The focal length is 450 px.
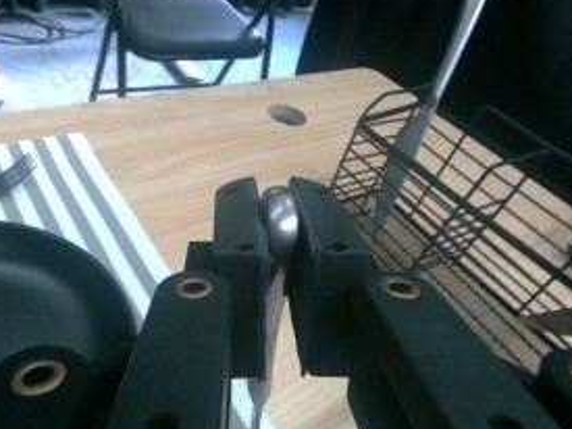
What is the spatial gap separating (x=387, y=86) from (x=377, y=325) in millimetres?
691

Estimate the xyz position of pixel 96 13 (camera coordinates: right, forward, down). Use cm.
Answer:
(-90.6, 203.6, -96.3)

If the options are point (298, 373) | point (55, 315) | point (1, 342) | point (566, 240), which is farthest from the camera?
point (566, 240)

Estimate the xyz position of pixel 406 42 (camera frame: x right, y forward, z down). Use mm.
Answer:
(419, 1638, -607)

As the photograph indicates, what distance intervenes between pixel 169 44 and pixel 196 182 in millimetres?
732

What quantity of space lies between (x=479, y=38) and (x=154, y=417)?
5.288 ft

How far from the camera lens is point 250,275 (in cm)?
7.9

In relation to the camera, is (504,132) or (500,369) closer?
(500,369)

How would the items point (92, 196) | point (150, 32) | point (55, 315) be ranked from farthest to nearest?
point (150, 32) > point (92, 196) > point (55, 315)

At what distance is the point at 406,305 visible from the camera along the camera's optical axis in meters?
0.072

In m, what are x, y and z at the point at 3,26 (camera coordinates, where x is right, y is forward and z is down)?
(-1.188, 1.737, -0.794)

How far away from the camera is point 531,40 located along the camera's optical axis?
133.0 cm

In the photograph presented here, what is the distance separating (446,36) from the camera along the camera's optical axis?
1514 millimetres

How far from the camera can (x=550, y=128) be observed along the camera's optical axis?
134.3 centimetres

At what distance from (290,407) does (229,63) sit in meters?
1.292

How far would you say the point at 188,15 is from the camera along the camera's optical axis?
115.2cm

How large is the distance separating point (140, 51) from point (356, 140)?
0.689 m

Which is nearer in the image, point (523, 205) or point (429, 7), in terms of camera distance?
point (523, 205)

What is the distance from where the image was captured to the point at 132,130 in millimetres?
458

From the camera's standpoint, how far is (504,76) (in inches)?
55.38

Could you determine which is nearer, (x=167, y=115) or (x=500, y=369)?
(x=500, y=369)

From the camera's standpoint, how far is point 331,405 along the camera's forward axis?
0.998ft
